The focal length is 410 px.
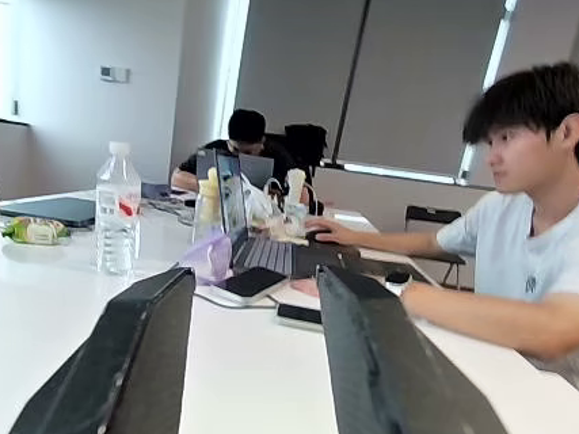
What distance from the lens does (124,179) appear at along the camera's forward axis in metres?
0.662

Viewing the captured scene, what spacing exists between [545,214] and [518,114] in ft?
0.713

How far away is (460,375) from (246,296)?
2.124 feet

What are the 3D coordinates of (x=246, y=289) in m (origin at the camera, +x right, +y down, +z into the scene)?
(-0.078, 0.131, 0.726)

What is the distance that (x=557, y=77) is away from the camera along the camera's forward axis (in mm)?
836

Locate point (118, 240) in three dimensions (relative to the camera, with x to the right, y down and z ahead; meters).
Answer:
(-0.288, 0.040, 0.676)

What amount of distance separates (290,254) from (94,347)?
1007mm

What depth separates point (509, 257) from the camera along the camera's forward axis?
93.8 cm

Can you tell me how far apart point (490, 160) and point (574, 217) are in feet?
0.608

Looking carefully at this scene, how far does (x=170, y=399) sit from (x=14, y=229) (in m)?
0.864

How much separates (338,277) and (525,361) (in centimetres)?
72.8

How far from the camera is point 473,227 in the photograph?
1116mm

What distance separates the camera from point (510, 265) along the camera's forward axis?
3.047 feet

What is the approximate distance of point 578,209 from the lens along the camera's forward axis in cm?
82.4

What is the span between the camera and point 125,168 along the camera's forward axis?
66.7cm

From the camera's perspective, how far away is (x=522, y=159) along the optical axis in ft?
2.769

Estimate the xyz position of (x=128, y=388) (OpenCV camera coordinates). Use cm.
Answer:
(-2.4, 2.5, 5.7)

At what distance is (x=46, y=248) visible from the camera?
0.774 meters

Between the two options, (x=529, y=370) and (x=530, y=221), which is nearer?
(x=529, y=370)
